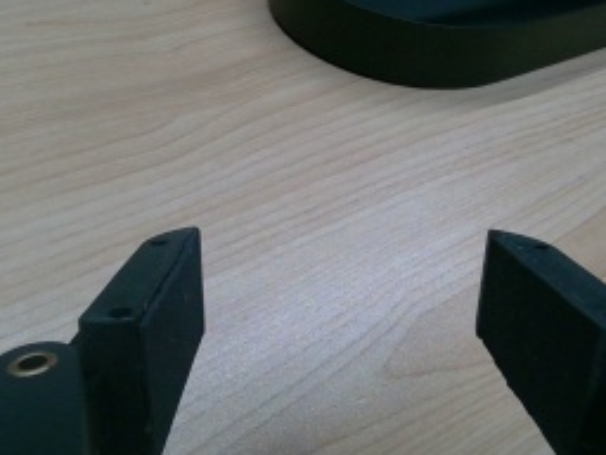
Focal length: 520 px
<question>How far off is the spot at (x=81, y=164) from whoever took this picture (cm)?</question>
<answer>I'd estimate 18.8 centimeters.</answer>
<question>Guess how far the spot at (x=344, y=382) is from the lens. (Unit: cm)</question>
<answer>About 14.4 centimeters.</answer>
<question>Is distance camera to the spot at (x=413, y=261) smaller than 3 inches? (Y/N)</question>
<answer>N</answer>
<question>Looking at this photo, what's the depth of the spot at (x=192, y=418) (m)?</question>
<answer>Estimated at 0.133 meters.</answer>
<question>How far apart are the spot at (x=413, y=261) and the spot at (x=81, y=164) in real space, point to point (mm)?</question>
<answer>Approximately 125 millimeters.</answer>
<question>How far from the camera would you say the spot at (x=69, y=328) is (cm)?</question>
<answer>It's roughly 14.6 centimeters from the lens.</answer>
